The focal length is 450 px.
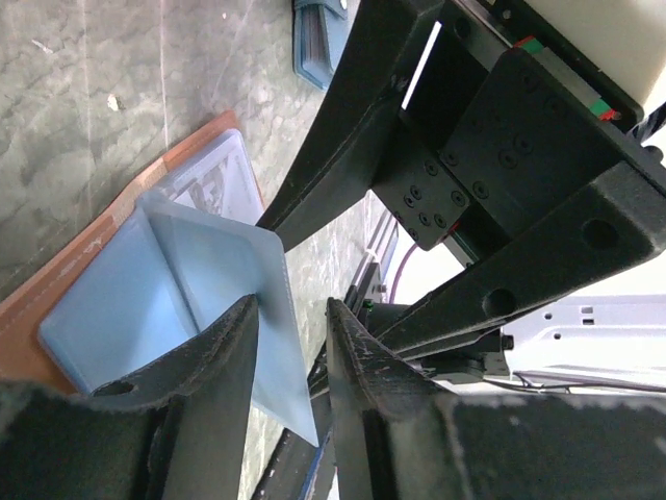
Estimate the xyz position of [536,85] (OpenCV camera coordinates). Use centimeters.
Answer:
(5.1, -4.1, 11.4)

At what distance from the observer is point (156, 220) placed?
0.538 feet

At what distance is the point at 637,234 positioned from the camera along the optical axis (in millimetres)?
100

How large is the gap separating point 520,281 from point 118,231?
13.2 centimetres

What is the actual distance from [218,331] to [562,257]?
0.087 meters

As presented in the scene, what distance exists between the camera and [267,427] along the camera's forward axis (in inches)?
10.95

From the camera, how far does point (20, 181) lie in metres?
0.120

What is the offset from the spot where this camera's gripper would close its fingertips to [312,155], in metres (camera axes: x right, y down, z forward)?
(0.007, -0.050, 0.003)

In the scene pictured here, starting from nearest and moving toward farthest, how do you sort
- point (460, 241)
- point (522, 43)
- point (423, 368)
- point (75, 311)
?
point (522, 43) → point (75, 311) → point (460, 241) → point (423, 368)

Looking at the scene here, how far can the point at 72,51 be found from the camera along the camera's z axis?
0.446 ft

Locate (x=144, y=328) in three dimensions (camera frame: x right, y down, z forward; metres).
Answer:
(-0.072, 0.030, 0.168)

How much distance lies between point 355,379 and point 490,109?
0.089 meters

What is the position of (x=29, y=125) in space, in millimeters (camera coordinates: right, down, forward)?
(-86, -35, 122)

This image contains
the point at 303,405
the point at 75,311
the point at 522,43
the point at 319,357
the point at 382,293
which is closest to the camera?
the point at 522,43

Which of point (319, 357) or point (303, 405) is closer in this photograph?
point (303, 405)

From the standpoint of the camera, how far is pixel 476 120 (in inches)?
5.31

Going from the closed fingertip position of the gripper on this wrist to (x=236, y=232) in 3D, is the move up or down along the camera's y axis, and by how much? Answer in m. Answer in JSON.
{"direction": "up", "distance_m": 0.024}

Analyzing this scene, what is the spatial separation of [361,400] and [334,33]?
305 mm

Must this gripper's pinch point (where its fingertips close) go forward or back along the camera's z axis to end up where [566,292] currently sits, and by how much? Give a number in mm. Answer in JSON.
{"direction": "back", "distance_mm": 31}

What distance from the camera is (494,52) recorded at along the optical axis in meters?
0.124

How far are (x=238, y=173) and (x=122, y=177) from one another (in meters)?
0.087

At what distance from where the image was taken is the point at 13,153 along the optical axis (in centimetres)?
11.8

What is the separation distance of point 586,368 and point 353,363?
376 millimetres

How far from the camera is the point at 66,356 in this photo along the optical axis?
0.134 meters

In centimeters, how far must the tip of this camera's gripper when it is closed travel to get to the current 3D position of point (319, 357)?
23.8

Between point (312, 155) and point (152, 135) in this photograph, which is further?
point (152, 135)
